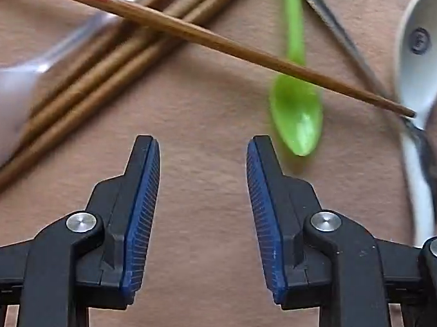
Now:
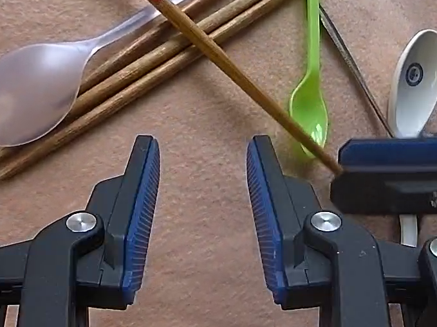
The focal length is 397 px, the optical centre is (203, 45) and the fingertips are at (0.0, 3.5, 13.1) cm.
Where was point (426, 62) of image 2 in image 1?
[431, 26]
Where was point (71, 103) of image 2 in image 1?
[25, 126]
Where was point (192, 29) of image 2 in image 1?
[158, 21]
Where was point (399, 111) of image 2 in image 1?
[405, 85]
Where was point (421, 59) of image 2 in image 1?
[426, 23]
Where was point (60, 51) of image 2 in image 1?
[10, 74]
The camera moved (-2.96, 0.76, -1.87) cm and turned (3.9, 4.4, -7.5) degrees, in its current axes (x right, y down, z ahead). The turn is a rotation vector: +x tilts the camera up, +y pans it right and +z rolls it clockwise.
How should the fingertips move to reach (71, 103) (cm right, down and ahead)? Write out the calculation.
Match in image 1: (25, 126)
Lens distortion: too large to triangulate
Depth ≈ 14.4 cm
Right of the camera ≈ -5.0 cm
Down from the camera ≈ 2.2 cm
From the fingertips = (right, down, depth) − fingertips = (-5.0, 2.2, 14.4) − (0.0, 3.5, 13.1) = (-5.0, -1.3, 1.3) cm
Between the fingers? no
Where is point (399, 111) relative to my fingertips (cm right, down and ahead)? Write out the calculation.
Match in image 1: (405, 85)
Lens distortion: too large to triangulate
Depth ≈ 21.6 cm
Right of the camera ≈ 11.9 cm
Down from the camera ≈ 4.0 cm
From the fingertips = (right, down, depth) − fingertips = (11.9, 4.0, 21.6) − (0.0, 3.5, 13.1) = (11.9, 0.5, 8.5) cm
Between the fingers? no
